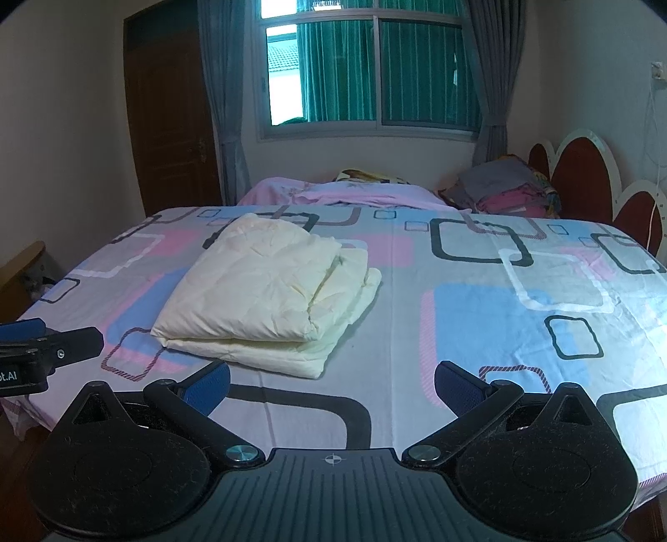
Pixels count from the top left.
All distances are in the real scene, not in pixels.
the spot at (122, 84) / the spot at (324, 54) distance - 1.7 m.
nearest pick (the spot at (582, 320), the spot at (300, 23)) - The spot at (582, 320).
depth reading for the spot at (324, 54) - 1.7 m.
the spot at (273, 109) depth estimate - 2.0 m.
viewer distance to the spot at (519, 90) - 1.6 m.
the spot at (122, 84) camera distance - 1.7 m.
viewer distance to the spot at (307, 84) - 1.8 m.
